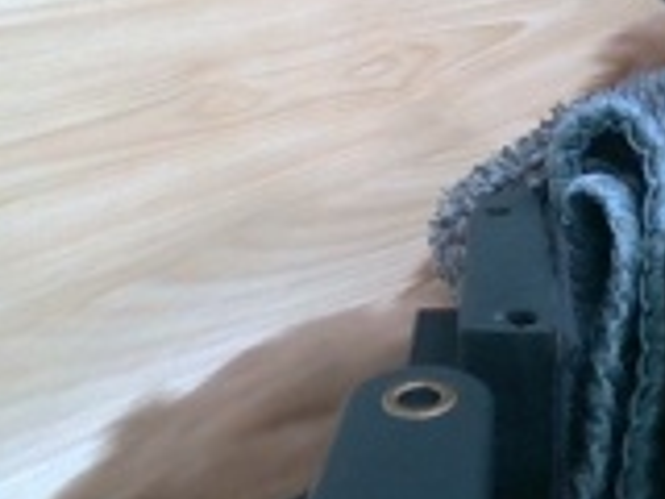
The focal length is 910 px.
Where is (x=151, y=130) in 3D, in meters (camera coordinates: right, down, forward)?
(-0.055, -0.037, 0.310)

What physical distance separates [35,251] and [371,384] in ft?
0.665

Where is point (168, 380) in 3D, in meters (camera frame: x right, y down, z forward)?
(-0.041, 0.034, 0.250)

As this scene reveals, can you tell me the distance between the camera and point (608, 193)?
0.096 metres

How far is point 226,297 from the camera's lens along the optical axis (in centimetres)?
27.5

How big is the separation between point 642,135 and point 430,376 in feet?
0.132

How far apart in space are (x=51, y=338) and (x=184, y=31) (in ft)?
0.468

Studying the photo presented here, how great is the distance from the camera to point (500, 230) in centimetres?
10.0

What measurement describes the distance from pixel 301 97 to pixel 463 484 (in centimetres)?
29.2

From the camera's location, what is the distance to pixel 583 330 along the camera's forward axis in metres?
0.092

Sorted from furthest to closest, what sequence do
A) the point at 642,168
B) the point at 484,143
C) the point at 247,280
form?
the point at 484,143
the point at 247,280
the point at 642,168

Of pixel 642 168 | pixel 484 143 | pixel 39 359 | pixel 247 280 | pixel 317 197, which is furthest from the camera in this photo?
pixel 484 143

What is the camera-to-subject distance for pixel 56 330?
25.0 centimetres

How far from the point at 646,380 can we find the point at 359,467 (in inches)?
1.46

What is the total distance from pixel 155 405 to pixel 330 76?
16.5 centimetres

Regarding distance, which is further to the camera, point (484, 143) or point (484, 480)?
point (484, 143)

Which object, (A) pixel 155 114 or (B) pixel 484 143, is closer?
(A) pixel 155 114

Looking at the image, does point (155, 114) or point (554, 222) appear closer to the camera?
point (554, 222)

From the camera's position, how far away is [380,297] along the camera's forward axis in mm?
295

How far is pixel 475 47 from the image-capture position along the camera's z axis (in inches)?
16.40

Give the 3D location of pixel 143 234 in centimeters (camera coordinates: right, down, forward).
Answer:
(-5.2, -0.4, 28.0)

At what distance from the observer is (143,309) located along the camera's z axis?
10.34 inches

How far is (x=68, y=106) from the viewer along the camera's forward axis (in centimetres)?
30.4
